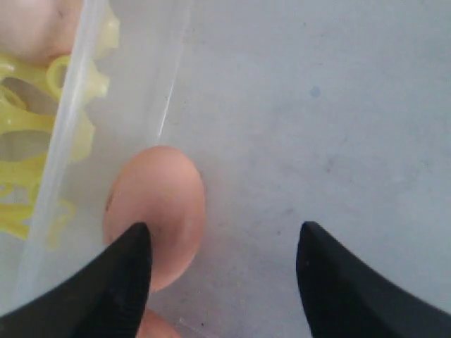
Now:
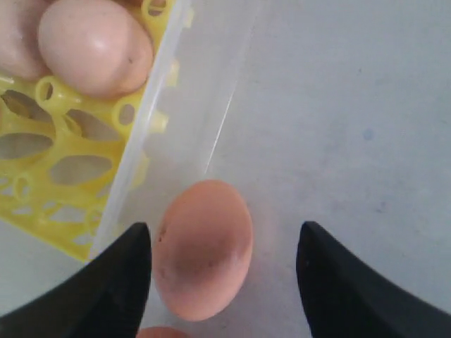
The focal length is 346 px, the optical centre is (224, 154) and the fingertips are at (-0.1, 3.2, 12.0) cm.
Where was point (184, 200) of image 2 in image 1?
[131, 168]
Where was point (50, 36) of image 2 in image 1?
out of view
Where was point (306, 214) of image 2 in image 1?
[260, 179]
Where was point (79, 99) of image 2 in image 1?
[12, 66]
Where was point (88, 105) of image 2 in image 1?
[25, 74]
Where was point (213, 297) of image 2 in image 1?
[167, 266]
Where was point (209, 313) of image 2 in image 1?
[164, 282]
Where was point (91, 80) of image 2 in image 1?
[19, 38]
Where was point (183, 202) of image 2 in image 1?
[131, 170]
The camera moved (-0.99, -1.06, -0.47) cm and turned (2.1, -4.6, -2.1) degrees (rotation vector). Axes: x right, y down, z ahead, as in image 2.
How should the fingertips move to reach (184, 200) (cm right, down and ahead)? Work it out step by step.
Same point in image 1: (131, 168)
Lens distortion: small
Without the rotation = (131, 168) rotated by (-2.1, 4.6, 2.1) degrees = (159, 177)
Parallax in x = 159 - 184 = -25 px
Pixels from centre = 159 - 224 = -65 px
Depth = (focal length * move right - pixels from centre * move ahead) / parallax = (346 * (-0.99) - (-65) * (-0.47)) / (-25) = (-342.54 - 30.55) / (-25) = -373.09 / (-25) = 14.9 cm
Right of the camera = (x - centre x) * depth / focal length = (184 - 224) * 14.9 / 346 = -1.7 cm
Down from the camera = (y - centre y) * depth / focal length = (200 - 154) * 14.9 / 346 = 2.0 cm
From the fingertips = (right, down, depth) - fingertips = (-1.7, 2.0, 14.9) - (-0.1, 3.2, 12.0) = (-1.6, -1.2, 2.9) cm
Between the fingers? no
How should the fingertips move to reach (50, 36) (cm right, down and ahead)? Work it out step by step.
Same point in image 1: out of view, so can't triangulate
Depth ~ 13.0 cm
Right of the camera = (x - centre x) * depth / focal length = (50 - 224) * 13.0 / 346 = -6.5 cm
Down from the camera = (y - centre y) * depth / focal length = (36 - 154) * 13.0 / 346 = -4.4 cm
From the fingertips = (right, down, depth) - fingertips = (-6.5, -4.4, 13.0) - (-0.1, 3.2, 12.0) = (-6.4, -7.6, 1.0) cm
Between the fingers? no
